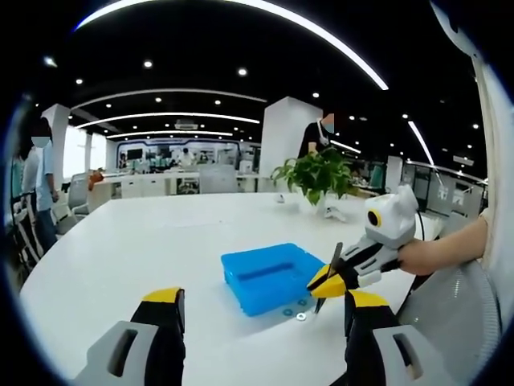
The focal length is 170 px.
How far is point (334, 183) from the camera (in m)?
0.709
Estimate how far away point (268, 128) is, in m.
3.579
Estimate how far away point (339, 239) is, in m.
0.545
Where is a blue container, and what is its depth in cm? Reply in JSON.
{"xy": [268, 277], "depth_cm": 32.3}
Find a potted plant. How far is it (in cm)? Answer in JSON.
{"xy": [320, 173], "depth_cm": 70.5}
